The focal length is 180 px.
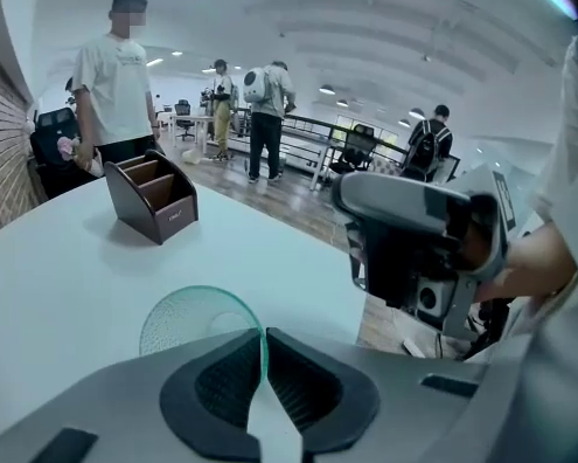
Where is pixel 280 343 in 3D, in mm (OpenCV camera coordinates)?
(-3, 60, 84)

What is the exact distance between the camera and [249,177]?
2.573m

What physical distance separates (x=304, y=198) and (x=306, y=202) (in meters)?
0.131

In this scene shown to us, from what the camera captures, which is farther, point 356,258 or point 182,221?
point 182,221

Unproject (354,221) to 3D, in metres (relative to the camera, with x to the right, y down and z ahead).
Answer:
(0.050, -0.008, 0.133)

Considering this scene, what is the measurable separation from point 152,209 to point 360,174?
266 mm

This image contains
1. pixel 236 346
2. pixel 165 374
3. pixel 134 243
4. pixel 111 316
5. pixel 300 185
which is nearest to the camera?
pixel 165 374

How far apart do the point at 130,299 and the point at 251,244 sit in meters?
0.208

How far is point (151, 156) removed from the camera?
27.2cm

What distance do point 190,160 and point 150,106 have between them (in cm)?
215.4

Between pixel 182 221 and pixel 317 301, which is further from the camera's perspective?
pixel 182 221

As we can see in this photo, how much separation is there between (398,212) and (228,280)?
0.716ft

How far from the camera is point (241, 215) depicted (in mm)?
372

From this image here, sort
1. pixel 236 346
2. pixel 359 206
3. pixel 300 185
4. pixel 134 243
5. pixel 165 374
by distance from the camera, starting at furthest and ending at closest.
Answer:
pixel 300 185 > pixel 134 243 > pixel 359 206 > pixel 236 346 > pixel 165 374

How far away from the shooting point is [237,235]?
0.317m

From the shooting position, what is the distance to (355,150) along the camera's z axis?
296.2 cm

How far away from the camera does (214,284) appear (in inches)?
8.73

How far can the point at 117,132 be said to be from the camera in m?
0.572

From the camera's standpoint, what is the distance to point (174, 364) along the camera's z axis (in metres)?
0.054

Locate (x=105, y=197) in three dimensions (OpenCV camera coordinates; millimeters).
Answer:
(-459, -100, 305)

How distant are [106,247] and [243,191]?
84.70 inches

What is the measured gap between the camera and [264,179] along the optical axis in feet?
9.062

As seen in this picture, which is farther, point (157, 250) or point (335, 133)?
point (335, 133)
